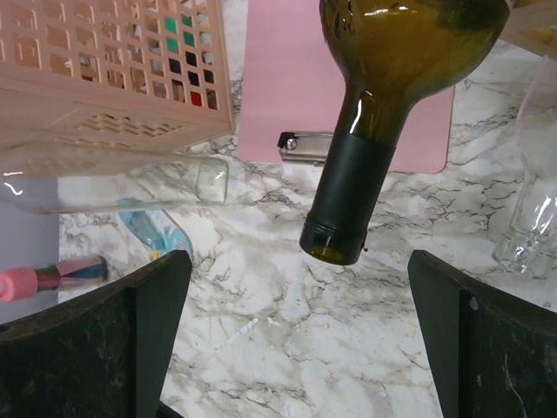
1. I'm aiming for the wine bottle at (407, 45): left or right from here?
Right
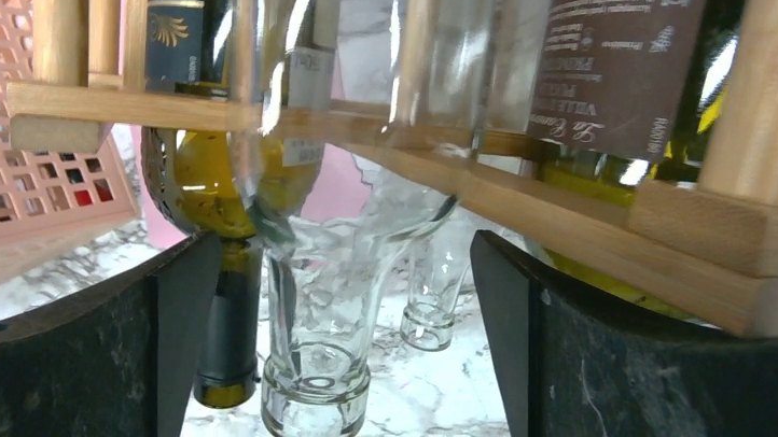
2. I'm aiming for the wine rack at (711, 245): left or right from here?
Right
